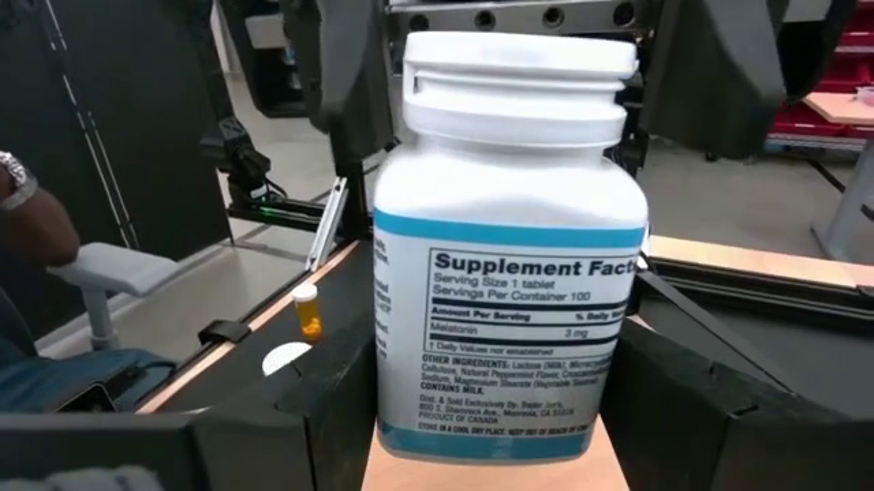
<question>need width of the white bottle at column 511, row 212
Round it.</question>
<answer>4 centimetres</answer>
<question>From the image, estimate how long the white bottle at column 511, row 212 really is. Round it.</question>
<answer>7 centimetres</answer>
